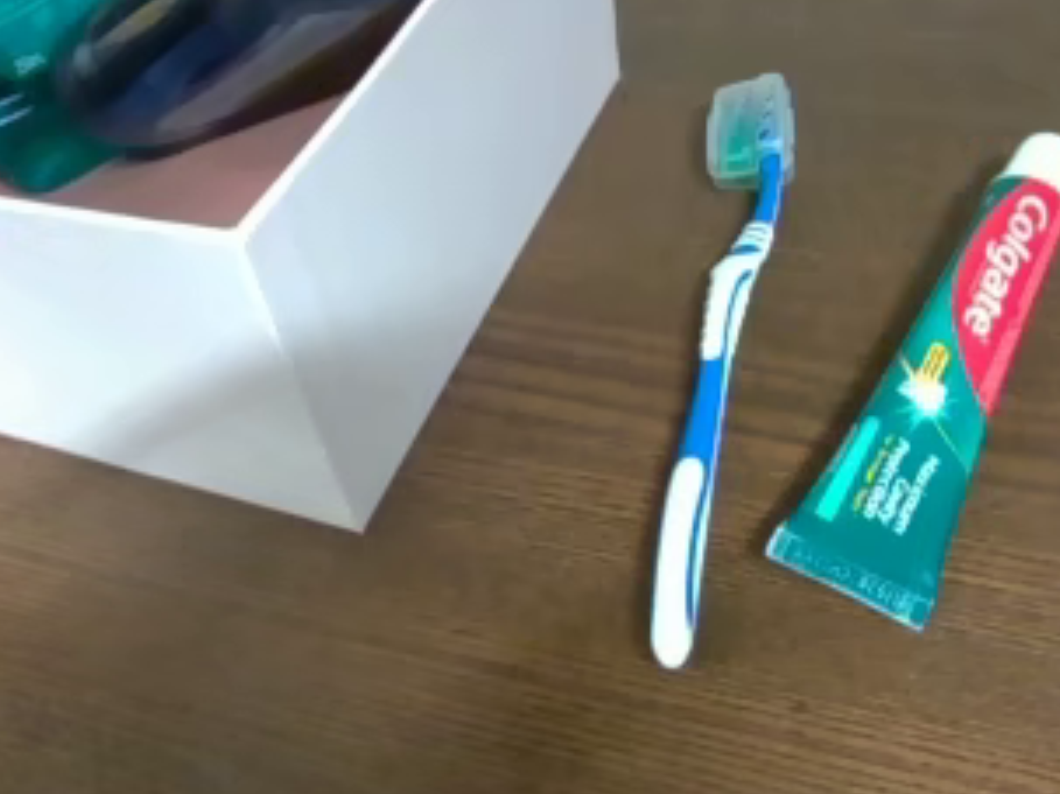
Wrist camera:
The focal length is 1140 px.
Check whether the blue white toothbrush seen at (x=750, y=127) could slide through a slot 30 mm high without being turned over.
yep
